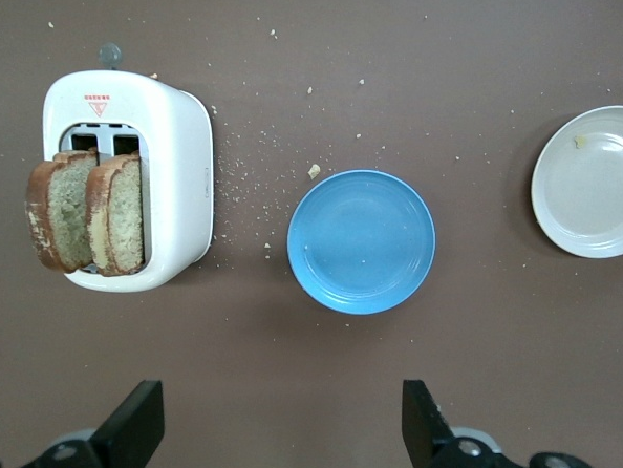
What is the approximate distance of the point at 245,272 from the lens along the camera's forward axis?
0.58 m

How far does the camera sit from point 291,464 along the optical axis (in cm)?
63.6

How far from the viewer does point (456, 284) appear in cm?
57.7

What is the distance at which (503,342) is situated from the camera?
0.59 meters

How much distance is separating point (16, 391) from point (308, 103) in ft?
2.02

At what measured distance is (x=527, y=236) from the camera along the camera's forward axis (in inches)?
22.17

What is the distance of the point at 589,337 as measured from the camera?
589 millimetres

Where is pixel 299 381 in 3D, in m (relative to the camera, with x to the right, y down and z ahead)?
(-0.018, 0.221, 0.609)

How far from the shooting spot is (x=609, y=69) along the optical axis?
522 millimetres

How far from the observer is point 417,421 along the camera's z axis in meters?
0.12

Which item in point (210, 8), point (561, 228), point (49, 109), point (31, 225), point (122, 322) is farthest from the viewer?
point (122, 322)

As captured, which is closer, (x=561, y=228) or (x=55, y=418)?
(x=561, y=228)

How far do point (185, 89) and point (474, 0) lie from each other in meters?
0.39

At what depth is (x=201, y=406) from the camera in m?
0.62

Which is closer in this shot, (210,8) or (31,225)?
(31,225)

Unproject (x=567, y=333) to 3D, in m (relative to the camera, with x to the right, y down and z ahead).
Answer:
(0.374, 0.145, 0.589)

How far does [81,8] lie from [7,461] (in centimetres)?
68.6

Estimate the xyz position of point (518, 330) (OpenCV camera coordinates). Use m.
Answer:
(0.301, 0.140, 0.589)

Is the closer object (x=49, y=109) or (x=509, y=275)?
(x=49, y=109)

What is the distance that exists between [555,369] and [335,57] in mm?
548

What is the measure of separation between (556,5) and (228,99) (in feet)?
1.42

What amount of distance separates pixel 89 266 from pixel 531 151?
556 millimetres

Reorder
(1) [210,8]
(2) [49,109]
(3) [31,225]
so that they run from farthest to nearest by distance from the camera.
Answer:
1. (1) [210,8]
2. (2) [49,109]
3. (3) [31,225]
